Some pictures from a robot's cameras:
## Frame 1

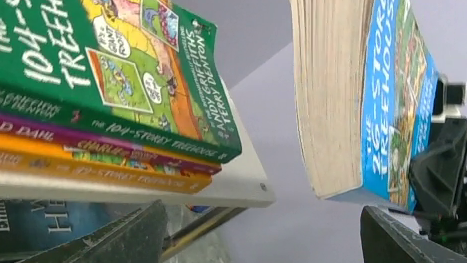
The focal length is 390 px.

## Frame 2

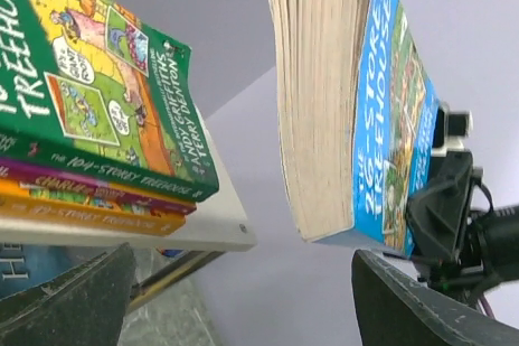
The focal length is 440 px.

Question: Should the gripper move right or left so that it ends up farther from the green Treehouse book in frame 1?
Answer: right

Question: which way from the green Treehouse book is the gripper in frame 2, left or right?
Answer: right

